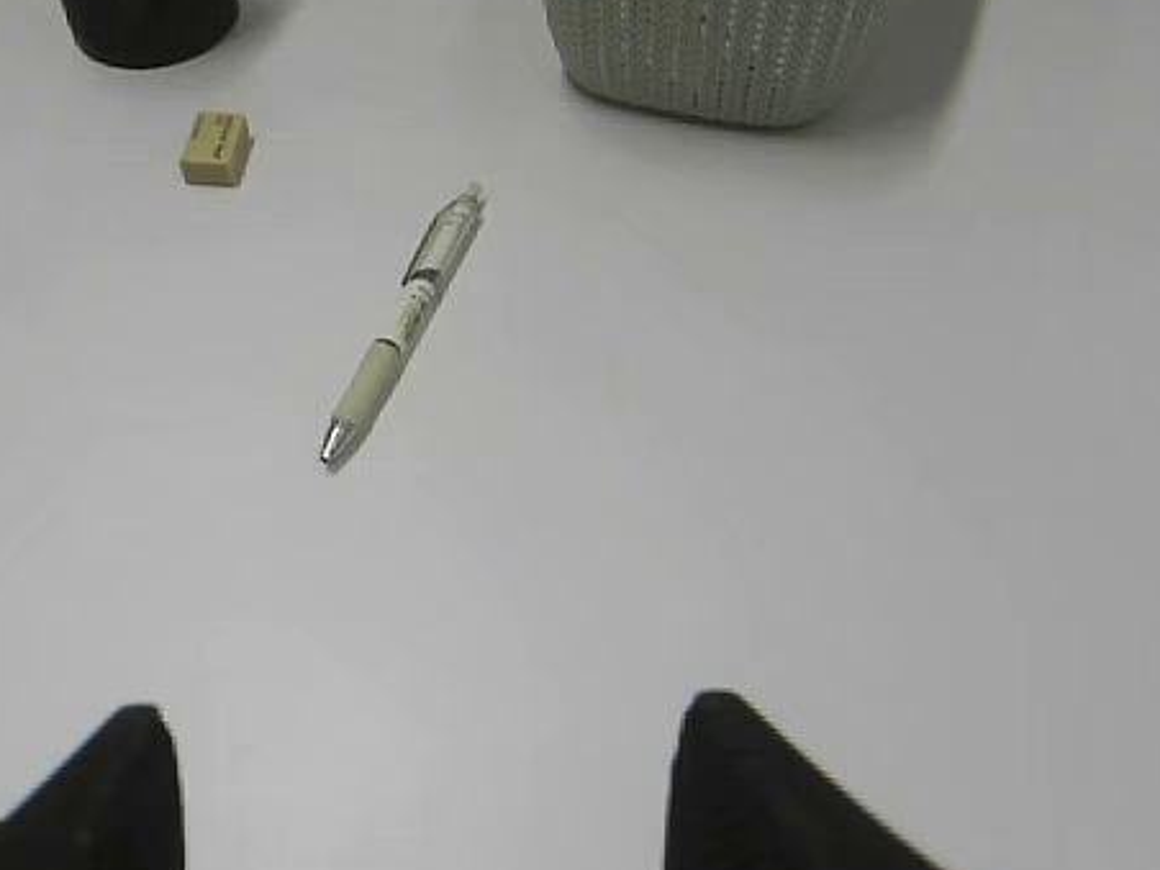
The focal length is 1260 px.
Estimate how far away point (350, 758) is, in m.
0.359
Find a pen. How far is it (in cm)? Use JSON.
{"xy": [450, 234], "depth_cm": 47.3}
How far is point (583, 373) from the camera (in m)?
0.438
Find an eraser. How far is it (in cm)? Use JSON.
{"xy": [221, 142], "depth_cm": 50.6}
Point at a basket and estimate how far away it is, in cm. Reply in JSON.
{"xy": [725, 42], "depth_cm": 46.9}
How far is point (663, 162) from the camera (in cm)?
49.8
